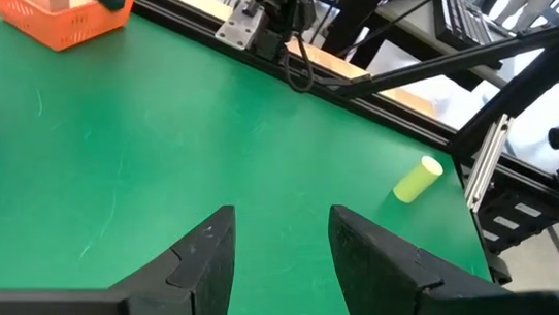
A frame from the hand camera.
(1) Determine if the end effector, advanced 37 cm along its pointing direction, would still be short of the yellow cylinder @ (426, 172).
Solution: No
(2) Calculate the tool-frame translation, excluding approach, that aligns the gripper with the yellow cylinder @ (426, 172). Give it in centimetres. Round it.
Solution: 20 right, 9 down
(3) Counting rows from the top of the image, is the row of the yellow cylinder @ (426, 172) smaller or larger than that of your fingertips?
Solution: Smaller
